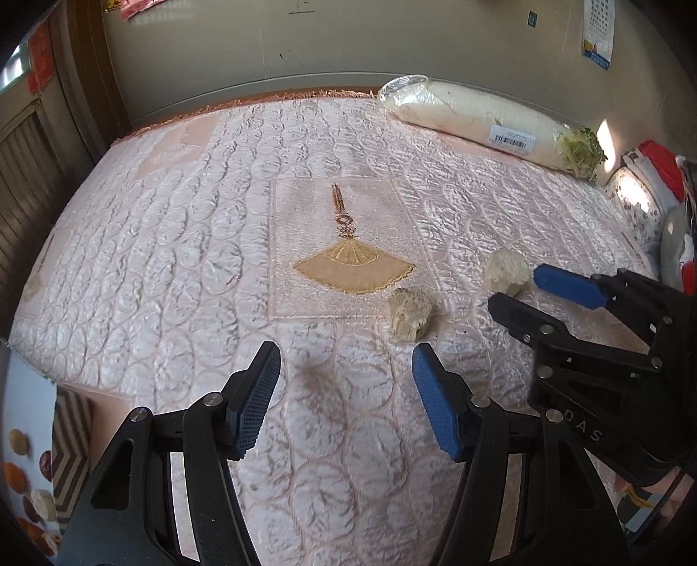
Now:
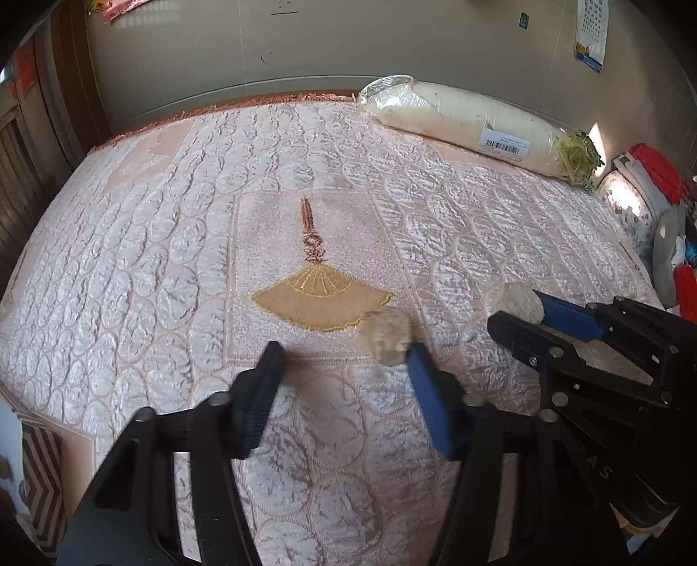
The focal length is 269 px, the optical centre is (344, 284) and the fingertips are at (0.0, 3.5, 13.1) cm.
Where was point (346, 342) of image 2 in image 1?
[376, 303]
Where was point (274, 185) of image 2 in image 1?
[306, 172]
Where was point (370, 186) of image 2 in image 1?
[391, 175]
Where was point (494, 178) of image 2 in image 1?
[502, 170]
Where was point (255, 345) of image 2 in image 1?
[297, 304]
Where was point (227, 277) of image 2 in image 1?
[269, 249]
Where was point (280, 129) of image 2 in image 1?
[306, 123]
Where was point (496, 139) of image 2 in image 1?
[504, 135]
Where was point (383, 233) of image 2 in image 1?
[404, 214]
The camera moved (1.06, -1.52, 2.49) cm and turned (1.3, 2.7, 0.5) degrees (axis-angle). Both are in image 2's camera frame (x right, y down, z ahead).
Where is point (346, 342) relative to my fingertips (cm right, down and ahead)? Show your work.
In image 1: (376, 303)
Lens distortion: small
Corrected for the turn = (376, 303) rotated by (-1.3, -2.7, -0.5) degrees = (363, 309)
Shift in y = 309 − 342 = -33 px
Pixels from centre = 309 − 284 = 25 px
Depth = (focal length × move down − pixels from centre × move ahead) ÷ shift = (269 × (-1.52) − 25 × 2.49) ÷ (-33) = (-408.88 − 62.25) ÷ (-33) = -471.13 ÷ (-33) = 14.3 cm
Right of the camera = (x − centre x) × depth ÷ focal length = (346 − 344) × 14.3 ÷ 269 = 0.1 cm
Down from the camera = (y − centre y) × depth ÷ focal length = (342 − 284) × 14.3 ÷ 269 = 3.1 cm
Offset = (right, down, depth) − fingertips = (0.1, 3.1, 14.3) − (0.0, 3.5, 13.1) = (0.1, -0.4, 1.2) cm
If I closed now, would that point be between the fingertips? maybe
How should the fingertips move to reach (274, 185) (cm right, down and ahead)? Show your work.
In image 1: (306, 172)
Lens distortion: too large to triangulate
Estimated depth ≈ 20.1 cm
Right of the camera ≈ -5.7 cm
Down from the camera ≈ -8.0 cm
Offset = (right, down, depth) − fingertips = (-5.7, -8.0, 20.1) − (0.0, 3.5, 13.1) = (-5.7, -11.5, 7.0) cm
If I closed now, would that point be between the fingertips? no
